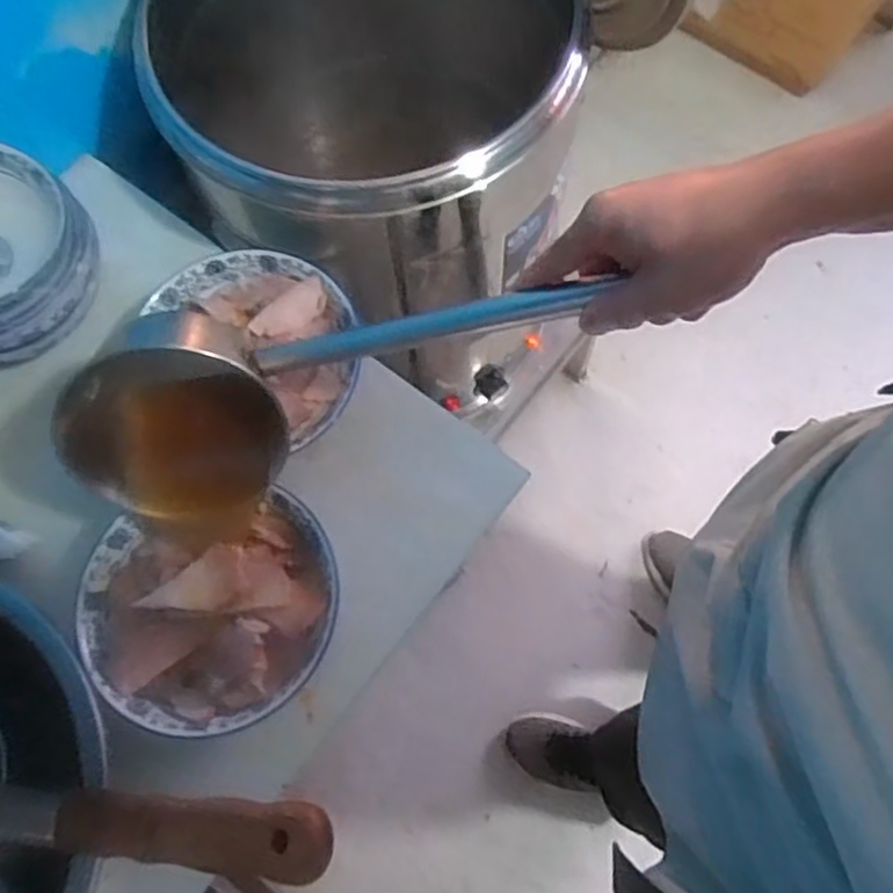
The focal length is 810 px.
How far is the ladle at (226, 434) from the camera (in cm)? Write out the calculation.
Endpoints: (56, 444), (618, 278)
Actual span ≈ 40.6 cm
Span in the image = √((618 - 56)² + (444 - 278)²) = 586 px
Depth = focal length · actual span / span in the image = 810 · 40.6 / 586 = 56.1 cm
